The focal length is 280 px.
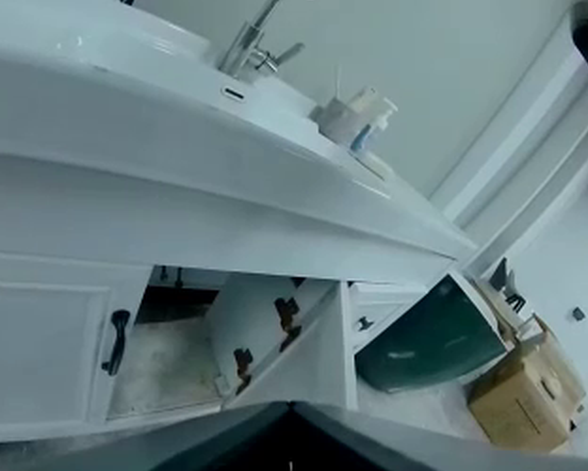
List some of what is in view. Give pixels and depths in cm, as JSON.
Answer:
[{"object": "sink", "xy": [55, 68], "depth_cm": 8.9}]

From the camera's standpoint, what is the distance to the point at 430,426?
1179 mm

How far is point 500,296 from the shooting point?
7.114 ft

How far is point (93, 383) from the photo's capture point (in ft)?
0.984

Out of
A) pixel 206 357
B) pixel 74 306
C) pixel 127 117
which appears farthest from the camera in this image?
pixel 206 357

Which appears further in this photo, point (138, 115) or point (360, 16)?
point (360, 16)

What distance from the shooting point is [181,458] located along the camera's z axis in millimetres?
55

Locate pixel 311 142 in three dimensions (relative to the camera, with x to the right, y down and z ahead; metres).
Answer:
(0.041, -0.215, 0.643)

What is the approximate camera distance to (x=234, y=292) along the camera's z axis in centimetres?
64.4

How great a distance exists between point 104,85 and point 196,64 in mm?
462

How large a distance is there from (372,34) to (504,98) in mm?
1016

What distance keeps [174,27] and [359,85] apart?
0.634 m

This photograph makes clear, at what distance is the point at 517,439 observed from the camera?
1219 millimetres

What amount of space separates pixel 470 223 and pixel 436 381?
1.625 m

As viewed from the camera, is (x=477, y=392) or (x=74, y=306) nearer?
(x=74, y=306)

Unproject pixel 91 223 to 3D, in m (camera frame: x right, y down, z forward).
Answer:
(-0.139, -0.011, 0.170)

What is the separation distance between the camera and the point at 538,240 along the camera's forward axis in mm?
3149

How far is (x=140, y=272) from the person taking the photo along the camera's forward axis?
0.226 meters
